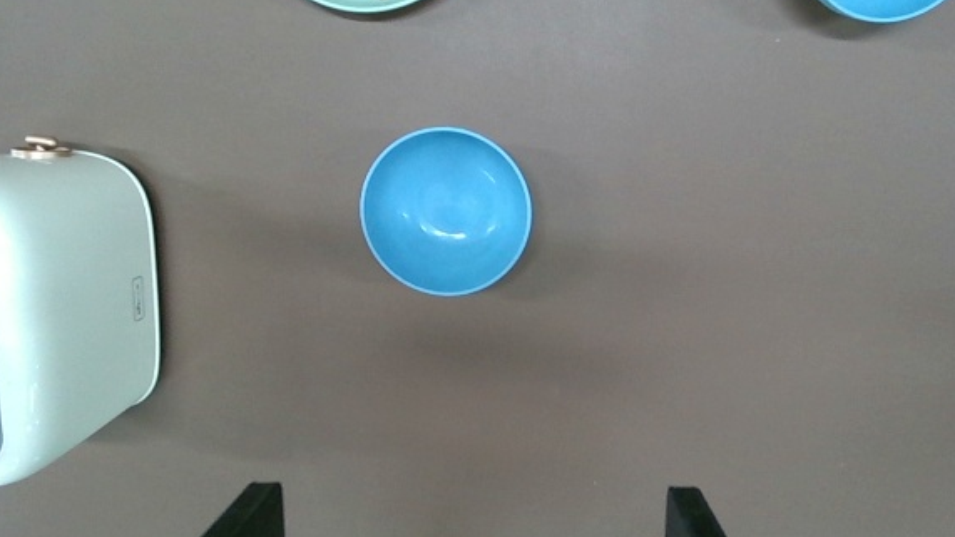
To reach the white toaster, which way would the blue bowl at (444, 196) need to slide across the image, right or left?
left
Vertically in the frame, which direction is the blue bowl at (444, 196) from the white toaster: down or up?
up
